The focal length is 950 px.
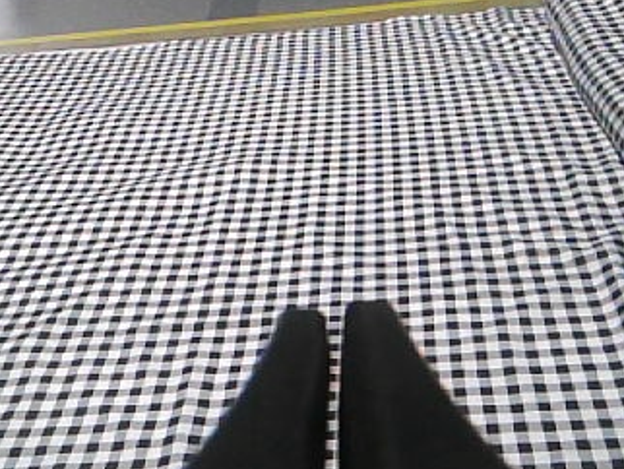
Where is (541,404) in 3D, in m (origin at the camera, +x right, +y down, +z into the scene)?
(0.175, 0.128, 0.747)

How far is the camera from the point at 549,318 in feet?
2.725

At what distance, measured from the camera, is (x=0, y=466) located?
77.7 centimetres

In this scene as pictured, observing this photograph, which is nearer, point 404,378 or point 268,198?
point 404,378

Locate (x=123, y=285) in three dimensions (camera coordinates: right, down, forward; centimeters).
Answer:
(-18.6, 5.0, 96.4)

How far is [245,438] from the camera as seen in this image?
0.089m

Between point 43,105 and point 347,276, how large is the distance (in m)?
0.661

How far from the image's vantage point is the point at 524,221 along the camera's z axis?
959 mm

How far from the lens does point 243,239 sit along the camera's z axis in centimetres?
100.6

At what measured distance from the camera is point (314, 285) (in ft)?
3.022

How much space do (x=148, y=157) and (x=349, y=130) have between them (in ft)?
0.829

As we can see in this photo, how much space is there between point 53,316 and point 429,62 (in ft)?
2.139

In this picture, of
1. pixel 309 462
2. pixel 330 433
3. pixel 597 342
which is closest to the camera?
pixel 309 462

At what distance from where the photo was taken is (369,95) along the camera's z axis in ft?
4.137

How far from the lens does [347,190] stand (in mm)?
1058

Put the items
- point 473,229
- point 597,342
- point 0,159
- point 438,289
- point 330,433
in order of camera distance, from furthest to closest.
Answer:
point 0,159
point 473,229
point 438,289
point 597,342
point 330,433

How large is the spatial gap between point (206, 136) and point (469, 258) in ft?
1.446

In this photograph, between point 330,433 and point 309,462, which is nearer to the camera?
point 309,462

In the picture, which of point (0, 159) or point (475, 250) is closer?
point (475, 250)

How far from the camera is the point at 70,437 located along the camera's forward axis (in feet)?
2.600

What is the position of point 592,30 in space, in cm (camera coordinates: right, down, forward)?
(36.3, -26.5, 122.2)

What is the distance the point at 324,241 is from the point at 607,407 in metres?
0.345

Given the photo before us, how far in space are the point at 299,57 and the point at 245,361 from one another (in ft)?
2.235
